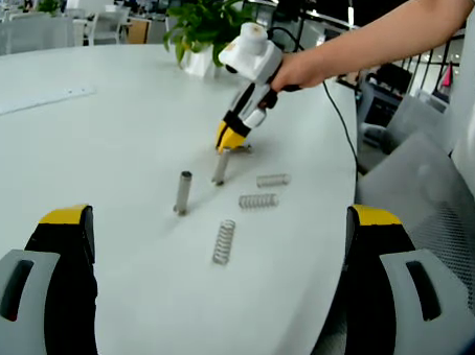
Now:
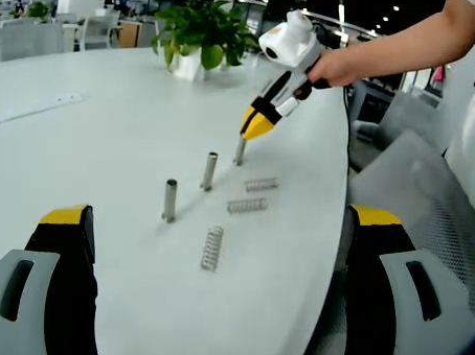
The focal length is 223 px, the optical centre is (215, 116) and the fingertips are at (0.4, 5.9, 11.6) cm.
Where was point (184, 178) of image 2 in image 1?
[196, 171]
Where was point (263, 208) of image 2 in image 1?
[273, 204]
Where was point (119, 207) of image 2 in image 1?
[127, 202]
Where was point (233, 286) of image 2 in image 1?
[244, 281]
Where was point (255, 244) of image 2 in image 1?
[266, 239]
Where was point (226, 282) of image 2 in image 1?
[236, 277]
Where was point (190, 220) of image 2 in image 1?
[202, 214]
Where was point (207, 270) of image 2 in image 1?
[218, 264]
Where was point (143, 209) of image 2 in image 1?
[153, 203]
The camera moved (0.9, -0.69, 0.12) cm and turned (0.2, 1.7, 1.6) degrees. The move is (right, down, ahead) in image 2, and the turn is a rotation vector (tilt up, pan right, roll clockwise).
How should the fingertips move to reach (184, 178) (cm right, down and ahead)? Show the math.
Match in image 1: (196, 171)
Lens distortion: small
With the camera's turn undone = (196, 171) rotated by (-0.2, -1.7, -1.6) degrees = (191, 173)
Shift in x = 191 − 184 = 7 px, too small to triangulate
Estimated depth ≈ 30.9 cm
Right of the camera ≈ -4.5 cm
Down from the camera ≈ 8.9 cm
Offset = (right, down, depth) − fingertips = (-4.5, 8.9, 30.9) − (0.4, 5.9, 11.6) = (-4.9, 3.0, 19.3) cm
Between the fingers? no
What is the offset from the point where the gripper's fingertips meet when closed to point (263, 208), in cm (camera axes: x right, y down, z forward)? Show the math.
Match in image 1: (273, 204)
Lens distortion: small
With the camera's turn undone = (273, 204) rotated by (-0.2, -1.7, -1.6) degrees = (268, 203)
Shift in x = 268 − 263 = 5 px, too small to triangulate
Estimated depth ≈ 28.0 cm
Right of the camera ≈ 6.4 cm
Down from the camera ≈ 12.6 cm
Offset = (right, down, depth) − fingertips = (6.4, 12.6, 28.0) − (0.4, 5.9, 11.6) = (6.0, 6.7, 16.4) cm
Between the fingers? no
